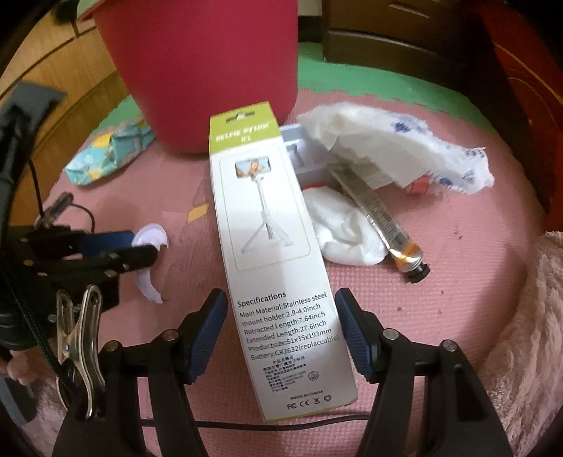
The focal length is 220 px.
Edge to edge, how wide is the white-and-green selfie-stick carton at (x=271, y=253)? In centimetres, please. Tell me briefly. Edge to edge, the white-and-green selfie-stick carton at (x=271, y=253) spans 4.9 cm.
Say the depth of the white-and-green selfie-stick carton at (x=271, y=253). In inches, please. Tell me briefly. The white-and-green selfie-stick carton at (x=271, y=253) sits 4.3 in from the camera.
